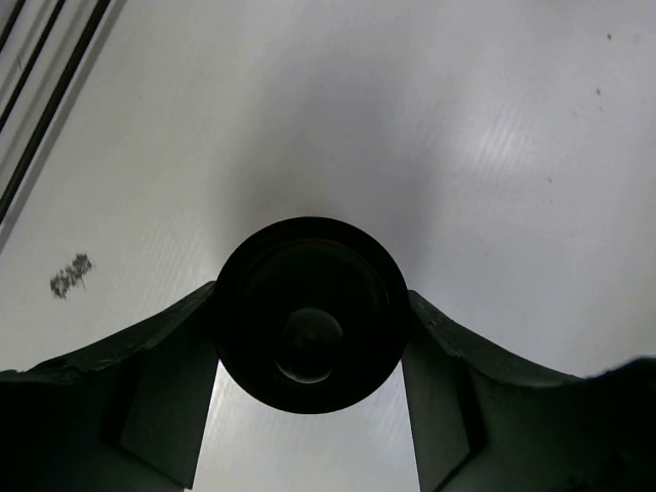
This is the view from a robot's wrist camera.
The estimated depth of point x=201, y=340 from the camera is 4.6 inches.
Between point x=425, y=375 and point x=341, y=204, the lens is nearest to point x=425, y=375.
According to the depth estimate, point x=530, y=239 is 9.9 inches from the camera.
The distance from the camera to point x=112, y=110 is 8.6 inches.
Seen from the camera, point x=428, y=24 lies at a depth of 9.1 inches.
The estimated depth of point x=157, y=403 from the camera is 3.5 inches.
